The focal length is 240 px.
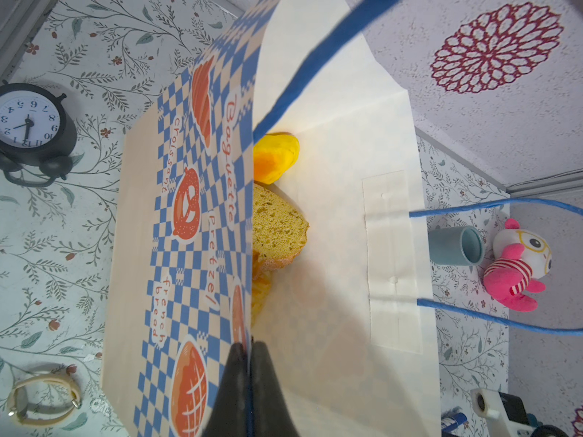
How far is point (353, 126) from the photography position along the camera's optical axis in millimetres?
282

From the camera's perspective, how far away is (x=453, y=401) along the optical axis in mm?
583

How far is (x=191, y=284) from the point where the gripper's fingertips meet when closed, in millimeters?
57

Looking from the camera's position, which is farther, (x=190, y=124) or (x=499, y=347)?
(x=499, y=347)

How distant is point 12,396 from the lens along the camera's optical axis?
0.720 feet

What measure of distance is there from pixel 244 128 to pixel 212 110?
0.121 feet

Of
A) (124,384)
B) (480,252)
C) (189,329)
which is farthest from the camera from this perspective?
(480,252)

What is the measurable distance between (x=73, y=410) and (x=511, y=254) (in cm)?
86.5

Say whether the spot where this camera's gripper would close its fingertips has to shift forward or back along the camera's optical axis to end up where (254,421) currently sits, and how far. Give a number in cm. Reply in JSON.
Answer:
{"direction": "back", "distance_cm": 3.2}

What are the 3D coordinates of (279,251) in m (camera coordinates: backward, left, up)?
(-0.293, 0.017, -0.036)

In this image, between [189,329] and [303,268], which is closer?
[189,329]

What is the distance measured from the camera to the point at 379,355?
0.25 m

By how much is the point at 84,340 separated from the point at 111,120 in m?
0.29

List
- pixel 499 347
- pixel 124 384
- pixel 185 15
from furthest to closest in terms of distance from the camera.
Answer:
pixel 499 347
pixel 185 15
pixel 124 384

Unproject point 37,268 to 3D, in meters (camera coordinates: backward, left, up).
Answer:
(-0.258, 0.318, -0.059)

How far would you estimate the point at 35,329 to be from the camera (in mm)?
250

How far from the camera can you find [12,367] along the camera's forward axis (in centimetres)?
23.5

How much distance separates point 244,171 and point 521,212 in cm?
98.7

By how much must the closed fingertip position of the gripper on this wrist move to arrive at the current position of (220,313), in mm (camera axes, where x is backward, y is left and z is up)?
(-12, 15, 11)

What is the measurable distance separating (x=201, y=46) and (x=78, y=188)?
0.30 metres

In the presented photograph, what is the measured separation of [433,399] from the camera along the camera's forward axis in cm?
22.4

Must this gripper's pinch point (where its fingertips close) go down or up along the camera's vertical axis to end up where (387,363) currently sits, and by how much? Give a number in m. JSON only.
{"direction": "down", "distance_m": 0.075}

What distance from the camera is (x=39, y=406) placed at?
244 mm

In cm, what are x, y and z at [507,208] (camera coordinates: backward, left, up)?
(-79.2, -58.6, 2.6)

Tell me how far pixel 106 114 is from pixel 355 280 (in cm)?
39.5

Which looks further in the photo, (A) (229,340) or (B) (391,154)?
(B) (391,154)

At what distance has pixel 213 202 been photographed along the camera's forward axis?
11.7 cm
